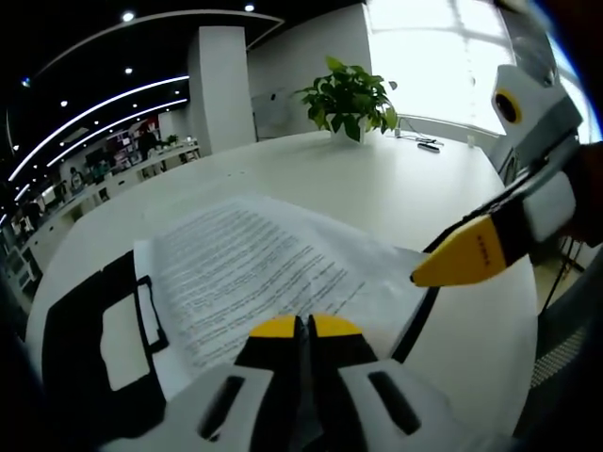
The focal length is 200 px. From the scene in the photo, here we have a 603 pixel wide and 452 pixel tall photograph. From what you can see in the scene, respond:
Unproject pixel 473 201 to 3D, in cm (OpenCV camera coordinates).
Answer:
(30.9, -4.3, 26.0)

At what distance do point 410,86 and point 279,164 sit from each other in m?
2.122

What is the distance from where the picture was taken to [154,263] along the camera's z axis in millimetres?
174

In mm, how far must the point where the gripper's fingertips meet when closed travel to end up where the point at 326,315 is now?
14

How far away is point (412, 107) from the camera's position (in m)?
1.671

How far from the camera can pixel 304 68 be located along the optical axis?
2271 millimetres

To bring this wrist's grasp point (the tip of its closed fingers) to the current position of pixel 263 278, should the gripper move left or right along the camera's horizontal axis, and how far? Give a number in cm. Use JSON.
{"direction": "left", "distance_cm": 3.5}

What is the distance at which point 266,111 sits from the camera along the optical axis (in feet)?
10.093

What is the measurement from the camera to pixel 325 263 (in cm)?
15.8

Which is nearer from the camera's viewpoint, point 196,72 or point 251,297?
point 251,297

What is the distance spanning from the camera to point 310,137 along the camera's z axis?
3.233ft

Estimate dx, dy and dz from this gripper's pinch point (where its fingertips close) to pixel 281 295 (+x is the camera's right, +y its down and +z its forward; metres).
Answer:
(-0.019, -0.009, 0.019)

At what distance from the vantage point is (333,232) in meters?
0.193

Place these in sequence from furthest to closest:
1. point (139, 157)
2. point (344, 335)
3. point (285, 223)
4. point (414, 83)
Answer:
point (139, 157)
point (414, 83)
point (285, 223)
point (344, 335)

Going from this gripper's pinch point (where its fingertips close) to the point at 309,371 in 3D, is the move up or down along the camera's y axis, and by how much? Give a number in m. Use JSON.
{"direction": "down", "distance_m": 0.024}

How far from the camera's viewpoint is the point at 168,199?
0.392m

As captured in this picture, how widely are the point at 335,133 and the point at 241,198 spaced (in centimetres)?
53.7

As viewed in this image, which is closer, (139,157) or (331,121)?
(331,121)

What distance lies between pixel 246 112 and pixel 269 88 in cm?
82.6

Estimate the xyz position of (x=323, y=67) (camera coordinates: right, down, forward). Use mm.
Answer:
(278, -2197, 2090)

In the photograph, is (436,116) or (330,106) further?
(436,116)

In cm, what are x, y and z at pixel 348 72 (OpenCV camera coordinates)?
(17.5, -60.0, 59.4)

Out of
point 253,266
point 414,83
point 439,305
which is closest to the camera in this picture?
point 439,305

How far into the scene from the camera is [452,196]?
11.07 inches

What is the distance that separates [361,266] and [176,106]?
740.9 cm

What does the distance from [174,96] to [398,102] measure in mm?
6586

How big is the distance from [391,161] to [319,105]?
366 millimetres
